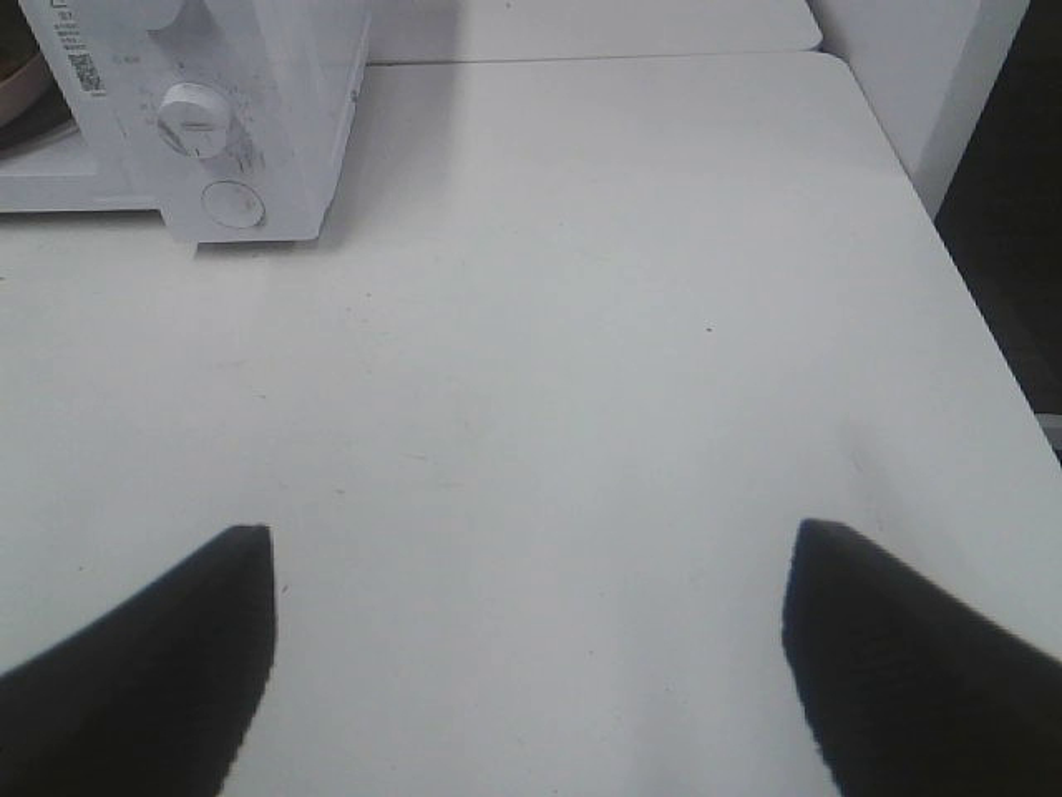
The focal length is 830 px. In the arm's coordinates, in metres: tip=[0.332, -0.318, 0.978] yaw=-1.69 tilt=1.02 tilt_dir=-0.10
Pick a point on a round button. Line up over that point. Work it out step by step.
Round button: pixel (234, 206)
Going straight down, the gripper lands: below the image
Offset right in the image ≈ -0.176 m
Offset up in the image ≈ 0.338 m
Image right, in the arm's axes = (cos(yaw), sin(yaw)) = (cos(-1.69), sin(-1.69)) = (-0.119, -0.993)
Image up, in the arm's axes = (-sin(yaw), cos(yaw)) = (0.993, -0.119)
Move = offset right × image right + offset up × image up = -0.176 × (-0.119, -0.993) + 0.338 × (0.993, -0.119) = (0.357, 0.135) m
Target = tip + move = (0.332, -0.318) + (0.357, 0.135) = (0.689, -0.183) m
Length of the move = √(0.357² + 0.135²) = 0.382 m
Already lined up (within 0.02 m)? 0.382 ≥ 0.02, so no
